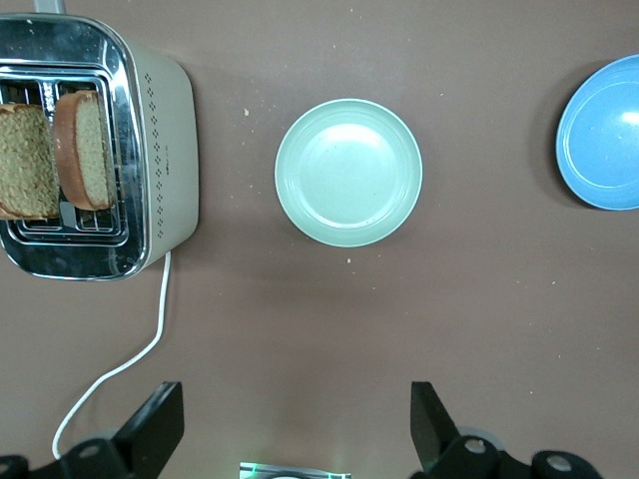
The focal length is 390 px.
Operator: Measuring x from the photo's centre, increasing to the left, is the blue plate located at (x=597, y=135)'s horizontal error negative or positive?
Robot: Negative
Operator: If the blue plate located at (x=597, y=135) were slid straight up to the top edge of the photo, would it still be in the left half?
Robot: No
